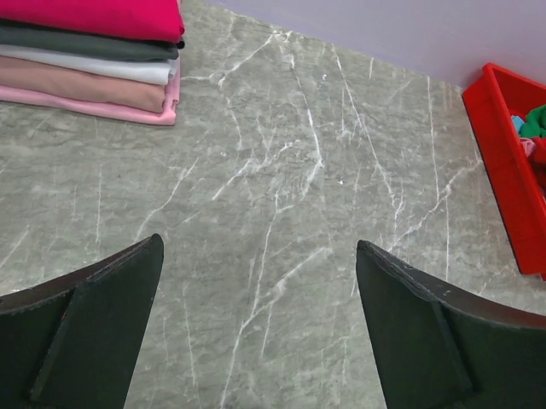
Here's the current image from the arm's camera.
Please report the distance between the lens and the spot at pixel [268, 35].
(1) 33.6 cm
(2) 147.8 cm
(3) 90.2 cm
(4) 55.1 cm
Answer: 4
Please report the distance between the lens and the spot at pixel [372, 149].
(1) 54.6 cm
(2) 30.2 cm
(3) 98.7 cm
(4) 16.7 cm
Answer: 1
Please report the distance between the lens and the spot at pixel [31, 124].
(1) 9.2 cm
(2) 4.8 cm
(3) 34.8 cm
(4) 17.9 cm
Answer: 3
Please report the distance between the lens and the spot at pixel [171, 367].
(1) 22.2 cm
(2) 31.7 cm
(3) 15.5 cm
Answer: 2
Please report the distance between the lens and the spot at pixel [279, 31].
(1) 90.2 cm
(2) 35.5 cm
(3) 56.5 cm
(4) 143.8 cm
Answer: 3
